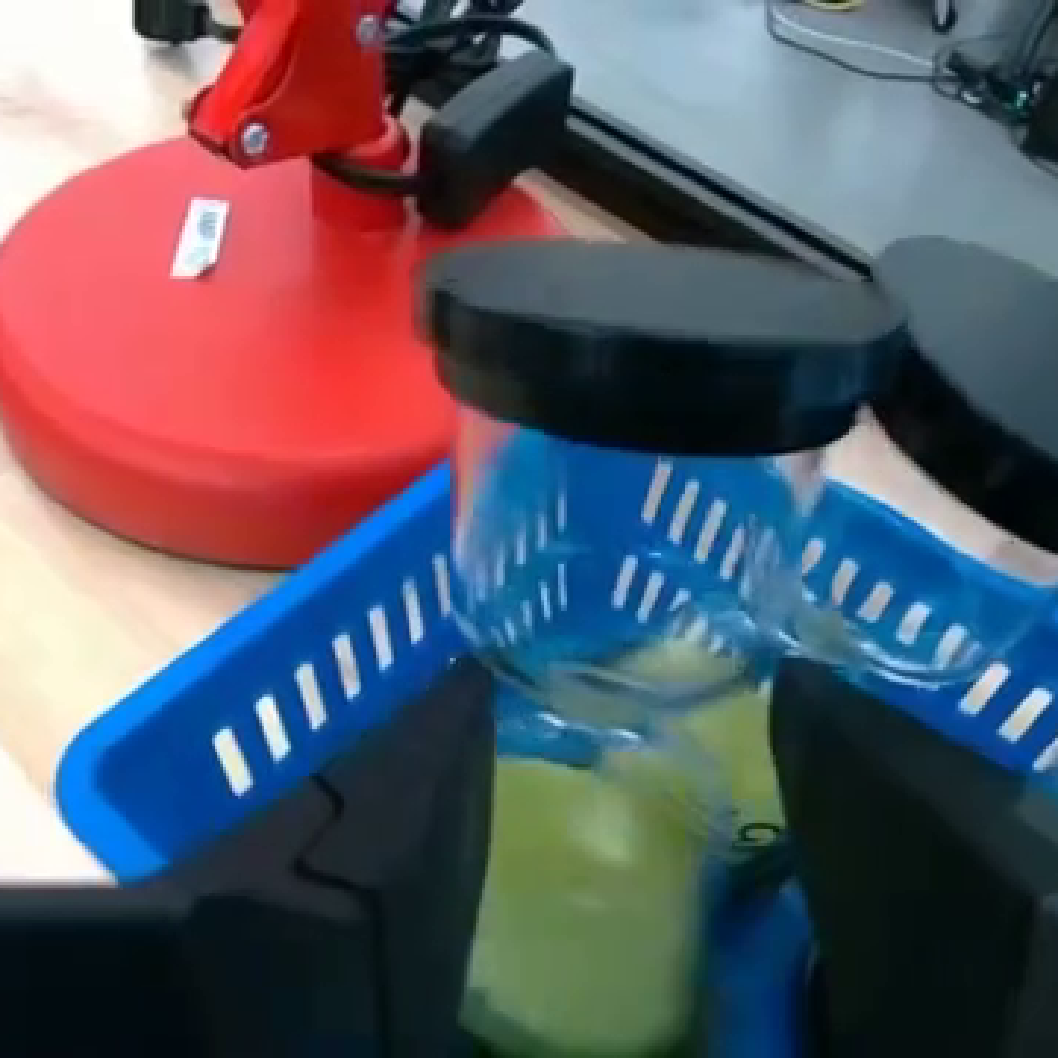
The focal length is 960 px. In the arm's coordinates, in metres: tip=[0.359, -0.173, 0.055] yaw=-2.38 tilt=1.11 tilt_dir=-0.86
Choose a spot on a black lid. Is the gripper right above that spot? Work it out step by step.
Black lid: at (656, 354)
Where the gripper would land: (636, 696)
Offset right in the image ≈ -0.006 m (measured parallel to the ground, though from here the point appears right of the landing spot)
Offset up in the image ≈ 0.001 m
Image right, in the arm's axes = (cos(yaw), sin(yaw)) = (cos(-2.38), sin(-2.38)) = (-0.724, -0.690)
Image up, in the arm's axes = (-sin(yaw), cos(yaw)) = (0.690, -0.724)
Move = offset right × image right + offset up × image up = -0.006 × (-0.724, -0.690) + 0.001 × (0.690, -0.724) = (0.005, 0.003) m
New position = tip + move = (0.359, -0.173) + (0.005, 0.003) = (0.364, -0.170) m
Distance to move = √(0.005² + 0.003²) = 0.006 m
Lined up (within 0.02 m)? 0.006 < 0.02, so yes
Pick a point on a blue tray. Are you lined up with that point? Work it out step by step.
Blue tray: at (280, 721)
Where the gripper would land: (636, 696)
Offset right in the image ≈ -0.043 m
Offset up in the image ≈ 0.010 m (measured parallel to the ground, though from here the point appears below the landing spot)
Image right, in the arm's axes = (cos(yaw), sin(yaw)) = (cos(-2.38), sin(-2.38)) = (-0.724, -0.690)
Image up, in the arm's axes = (-sin(yaw), cos(yaw)) = (0.690, -0.724)
Move = offset right × image right + offset up × image up = -0.043 × (-0.724, -0.690) + 0.010 × (0.690, -0.724) = (0.038, 0.022) m
New position = tip + move = (0.359, -0.173) + (0.038, 0.022) = (0.397, -0.151) m
Distance to move = √(0.038² + 0.022²) = 0.044 m
Lined up (within 0.02 m)? 0.044 ≥ 0.02, so no
